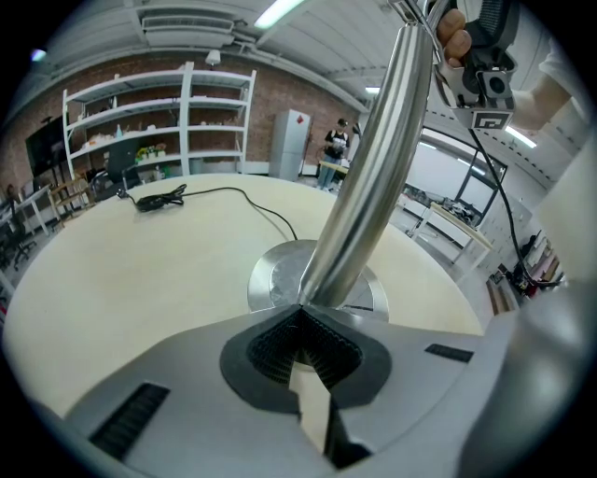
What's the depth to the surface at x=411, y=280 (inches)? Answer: around 7.8 in
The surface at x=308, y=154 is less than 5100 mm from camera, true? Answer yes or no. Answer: yes
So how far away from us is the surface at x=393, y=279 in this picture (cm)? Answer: around 19.4 cm
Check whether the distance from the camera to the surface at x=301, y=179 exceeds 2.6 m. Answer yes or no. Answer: yes
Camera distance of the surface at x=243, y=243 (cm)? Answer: around 19.7 cm
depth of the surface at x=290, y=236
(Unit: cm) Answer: around 23.7 cm
